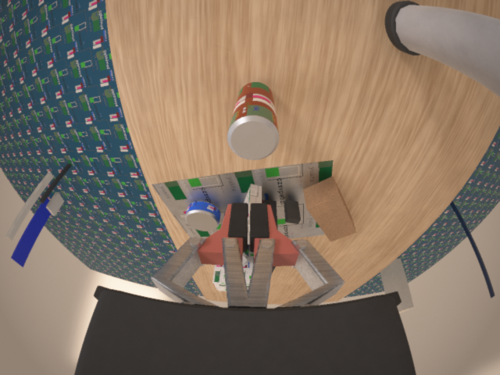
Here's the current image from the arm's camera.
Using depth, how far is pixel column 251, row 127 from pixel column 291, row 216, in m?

0.274 m.

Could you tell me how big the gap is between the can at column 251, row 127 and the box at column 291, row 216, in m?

0.215 m.

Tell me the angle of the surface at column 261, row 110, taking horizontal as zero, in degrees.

90°.

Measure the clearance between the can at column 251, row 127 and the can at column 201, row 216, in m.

0.242 m.

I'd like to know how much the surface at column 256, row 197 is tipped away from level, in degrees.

90°.

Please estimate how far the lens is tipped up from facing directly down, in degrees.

45°.

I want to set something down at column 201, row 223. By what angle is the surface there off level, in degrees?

0°.

